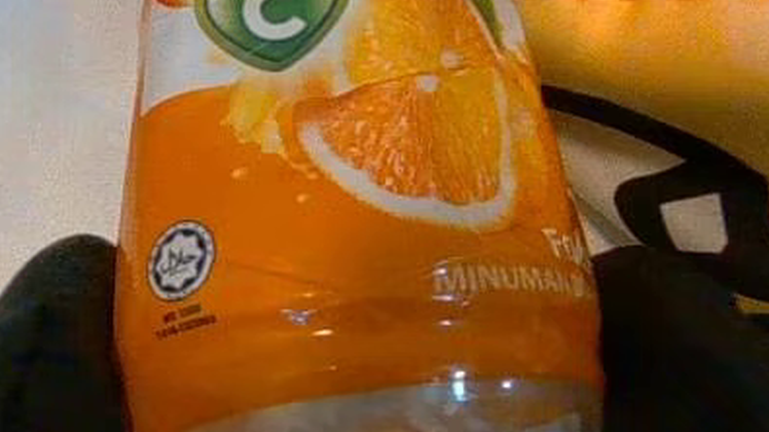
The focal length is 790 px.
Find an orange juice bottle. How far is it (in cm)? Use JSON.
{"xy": [343, 141], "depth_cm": 7.6}
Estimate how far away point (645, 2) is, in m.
0.097
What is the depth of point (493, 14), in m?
0.089
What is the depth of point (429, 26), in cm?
8.3
